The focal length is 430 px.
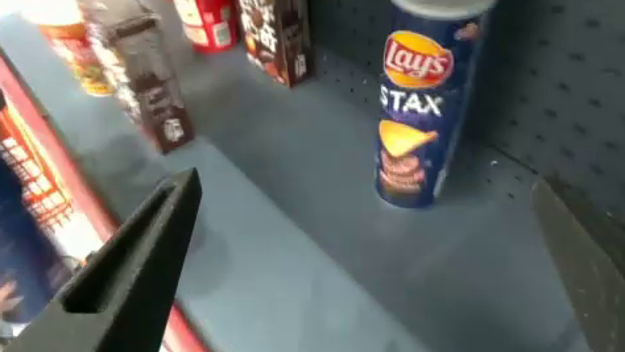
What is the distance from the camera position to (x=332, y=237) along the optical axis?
0.405 metres

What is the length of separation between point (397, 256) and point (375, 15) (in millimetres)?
237

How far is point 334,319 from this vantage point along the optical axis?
35.3cm

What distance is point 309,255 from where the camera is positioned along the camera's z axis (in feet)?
1.293

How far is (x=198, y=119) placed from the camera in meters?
0.525

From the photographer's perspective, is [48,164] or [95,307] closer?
[95,307]

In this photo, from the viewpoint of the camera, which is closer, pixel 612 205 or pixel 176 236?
pixel 176 236

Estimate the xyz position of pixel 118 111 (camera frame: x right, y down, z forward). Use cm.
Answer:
(-23.7, -7.9, 54.6)

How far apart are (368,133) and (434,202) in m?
0.116

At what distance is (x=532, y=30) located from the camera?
0.312 meters

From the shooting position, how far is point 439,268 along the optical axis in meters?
0.377

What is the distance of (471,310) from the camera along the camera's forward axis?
13.79 inches

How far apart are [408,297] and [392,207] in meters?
0.094

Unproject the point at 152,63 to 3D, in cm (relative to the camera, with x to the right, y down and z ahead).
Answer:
(-14.7, -10.3, 41.3)

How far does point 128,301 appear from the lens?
82mm

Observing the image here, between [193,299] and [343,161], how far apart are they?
205 mm

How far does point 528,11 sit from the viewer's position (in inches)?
12.05

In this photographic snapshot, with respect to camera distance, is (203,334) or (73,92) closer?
(203,334)

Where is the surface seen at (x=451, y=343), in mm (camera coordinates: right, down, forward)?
(112, 135, 334)

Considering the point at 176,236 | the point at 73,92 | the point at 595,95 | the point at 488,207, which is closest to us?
the point at 176,236

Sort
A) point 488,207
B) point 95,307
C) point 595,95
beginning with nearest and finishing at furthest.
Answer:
point 95,307
point 595,95
point 488,207

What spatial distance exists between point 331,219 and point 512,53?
214 millimetres

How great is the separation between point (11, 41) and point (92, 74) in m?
0.223
